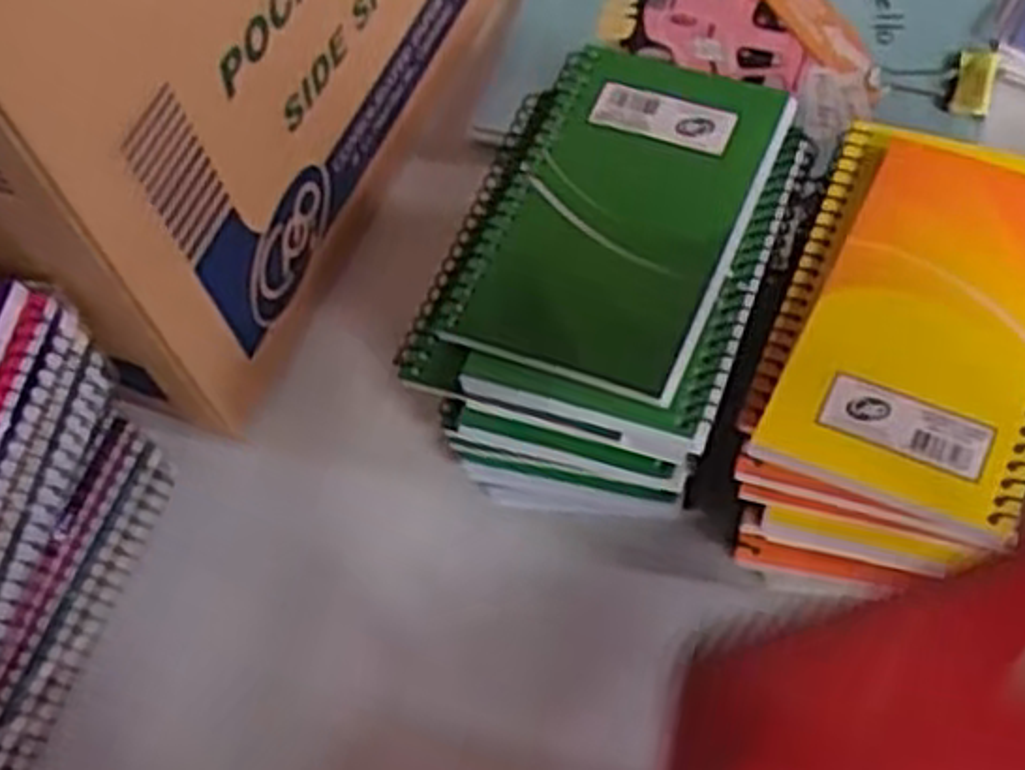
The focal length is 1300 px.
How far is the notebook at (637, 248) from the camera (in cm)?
44.0
